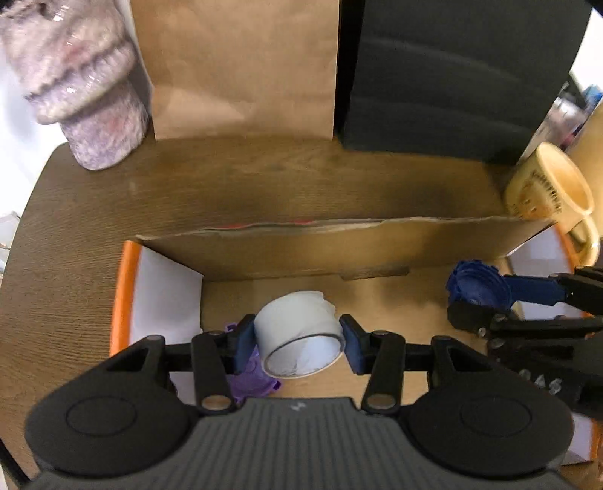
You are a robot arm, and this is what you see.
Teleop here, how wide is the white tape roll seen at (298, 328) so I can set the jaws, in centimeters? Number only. 4.0
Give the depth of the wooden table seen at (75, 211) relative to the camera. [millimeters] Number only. 243
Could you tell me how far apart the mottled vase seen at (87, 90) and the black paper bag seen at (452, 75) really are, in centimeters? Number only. 34.2
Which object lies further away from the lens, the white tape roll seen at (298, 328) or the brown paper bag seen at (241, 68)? brown paper bag
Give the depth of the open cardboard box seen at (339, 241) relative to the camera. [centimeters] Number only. 17.7
